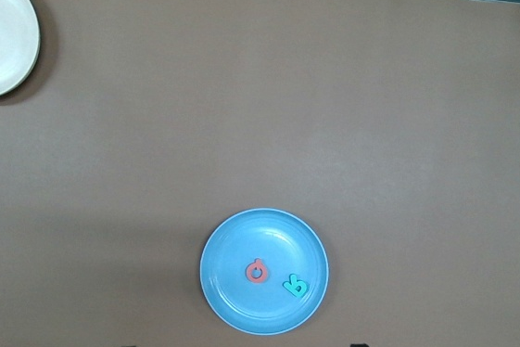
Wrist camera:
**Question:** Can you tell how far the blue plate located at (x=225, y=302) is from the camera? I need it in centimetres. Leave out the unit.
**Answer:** 56.6

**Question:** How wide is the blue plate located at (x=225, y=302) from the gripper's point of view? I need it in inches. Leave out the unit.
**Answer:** 7.8

